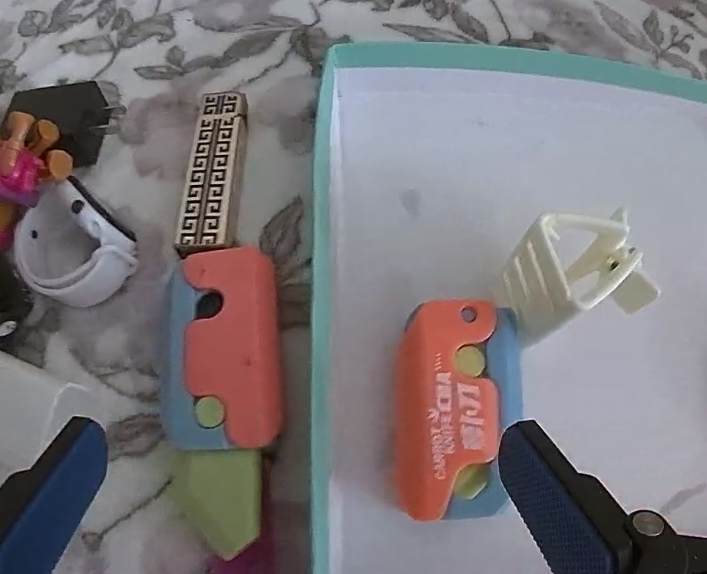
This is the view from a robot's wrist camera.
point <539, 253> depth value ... 133 mm
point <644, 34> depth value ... 243 mm
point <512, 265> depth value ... 154 mm
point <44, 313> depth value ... 172 mm
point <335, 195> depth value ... 187 mm
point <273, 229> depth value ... 186 mm
